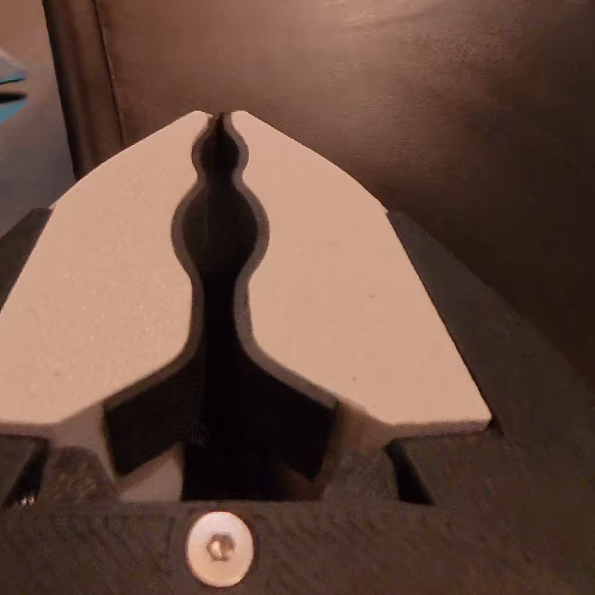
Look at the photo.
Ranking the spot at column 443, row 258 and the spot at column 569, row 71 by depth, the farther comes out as the spot at column 569, row 71.
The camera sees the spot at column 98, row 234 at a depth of nine centimetres.
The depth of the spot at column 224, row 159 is twelve centimetres.
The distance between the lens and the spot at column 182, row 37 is fourteen centimetres.
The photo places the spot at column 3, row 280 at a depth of eight centimetres.
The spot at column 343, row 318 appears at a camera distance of eight centimetres.
